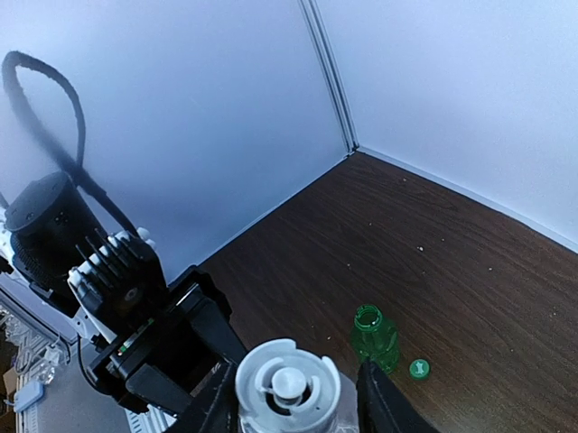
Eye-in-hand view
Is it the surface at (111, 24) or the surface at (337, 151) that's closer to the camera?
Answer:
The surface at (111, 24)
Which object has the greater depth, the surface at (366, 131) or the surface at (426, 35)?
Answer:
The surface at (366, 131)
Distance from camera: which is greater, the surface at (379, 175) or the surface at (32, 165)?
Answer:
The surface at (379, 175)
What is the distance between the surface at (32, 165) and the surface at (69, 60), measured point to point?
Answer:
0.220 meters
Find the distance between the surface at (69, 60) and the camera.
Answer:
0.426 meters
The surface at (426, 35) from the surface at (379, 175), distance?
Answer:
0.363 meters
